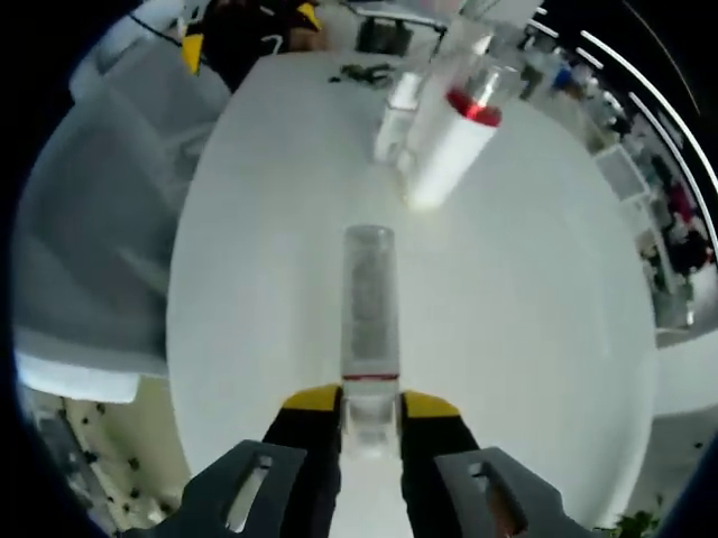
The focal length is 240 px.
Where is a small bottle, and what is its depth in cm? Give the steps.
Pixel: (368, 325)
Edges: (341, 341), (398, 341)
Apparent size = 398 - 341 = 57 px
Actual size ≈ 2.6 cm
Distance = focal length · actual size / apparent size = 240 · 2.6 / 57 = 10.9 cm
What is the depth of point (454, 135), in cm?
14.1
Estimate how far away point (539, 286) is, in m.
0.244
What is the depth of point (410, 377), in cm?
18.3
